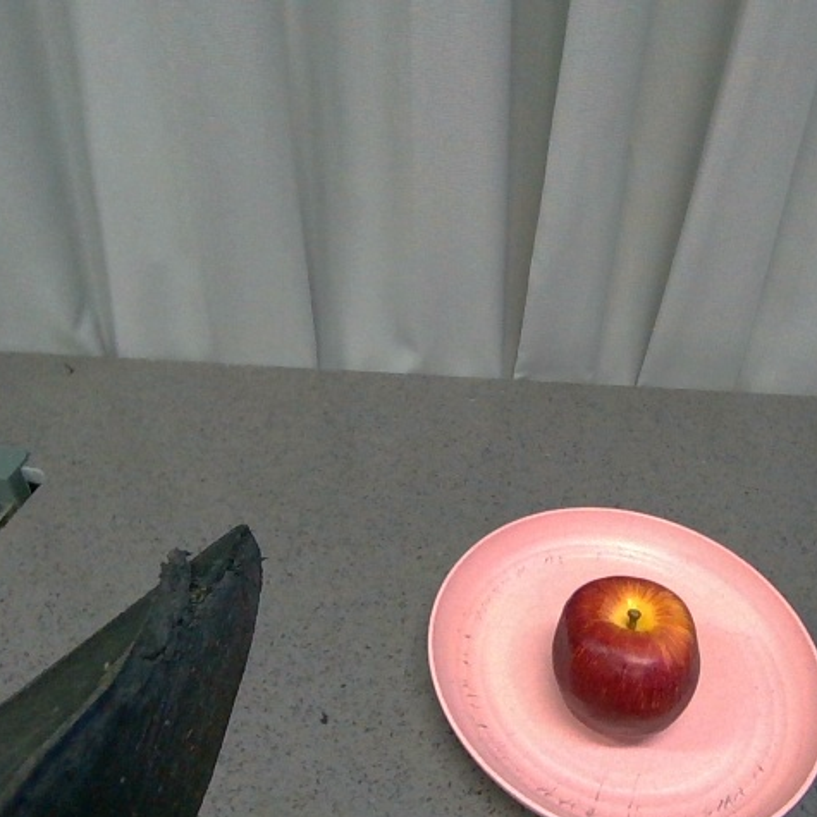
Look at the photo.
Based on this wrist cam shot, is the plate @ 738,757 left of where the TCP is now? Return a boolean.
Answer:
false
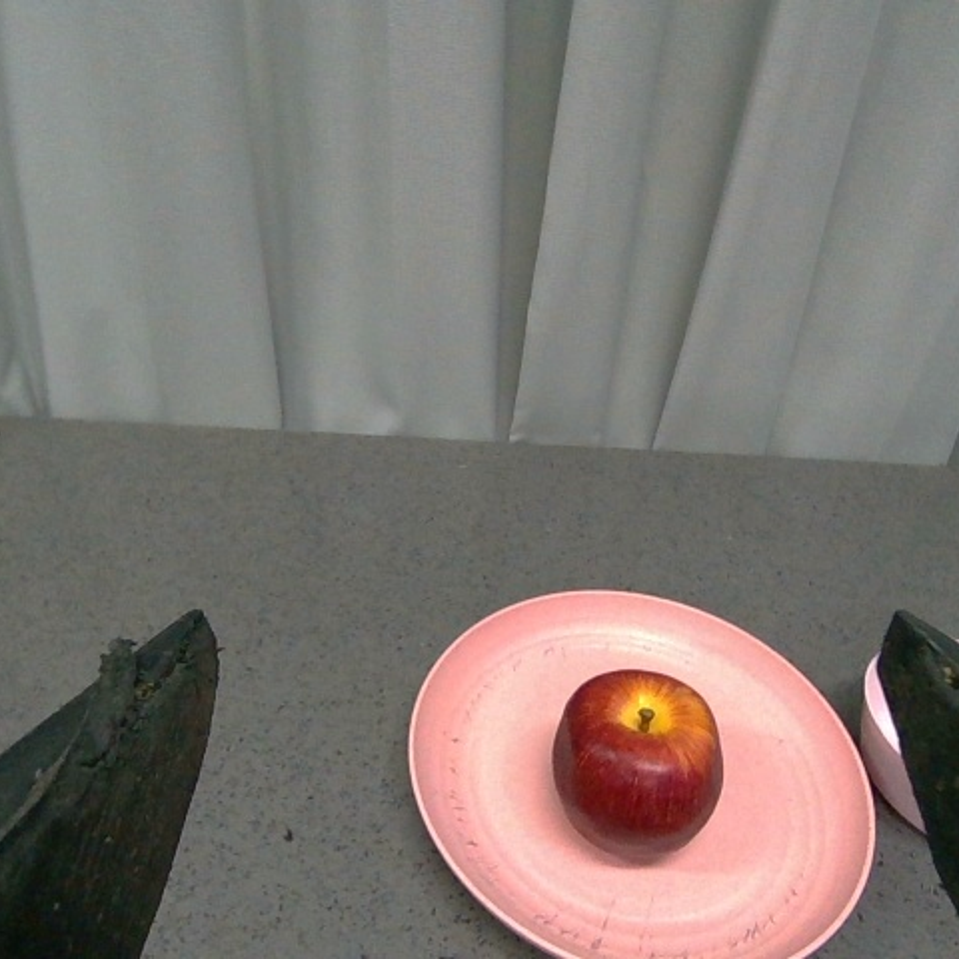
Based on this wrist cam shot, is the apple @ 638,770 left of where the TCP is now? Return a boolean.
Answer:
false
